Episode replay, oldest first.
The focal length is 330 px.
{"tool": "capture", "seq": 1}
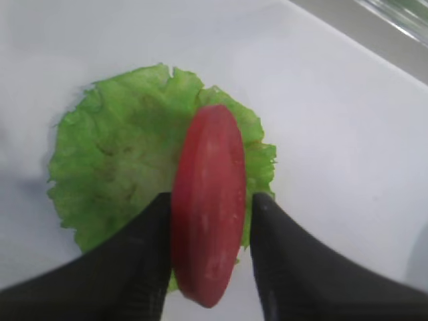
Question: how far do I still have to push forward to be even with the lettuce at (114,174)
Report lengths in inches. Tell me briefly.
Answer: 2.0 in.

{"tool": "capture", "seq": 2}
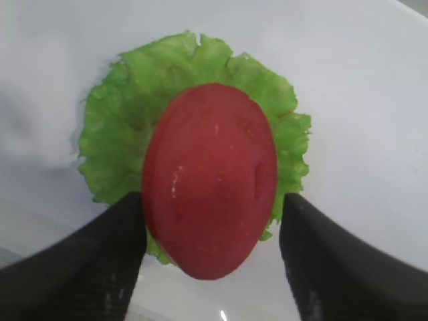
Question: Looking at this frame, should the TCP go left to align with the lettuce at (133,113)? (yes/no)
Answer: yes

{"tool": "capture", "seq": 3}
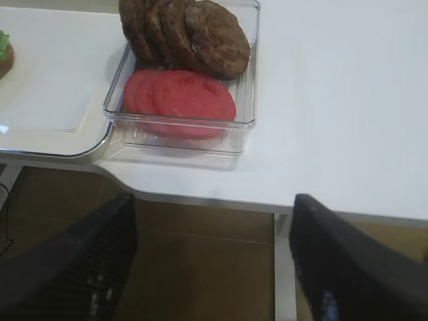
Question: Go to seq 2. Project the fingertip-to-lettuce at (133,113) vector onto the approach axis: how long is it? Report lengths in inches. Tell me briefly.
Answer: Around 2.2 in to go.

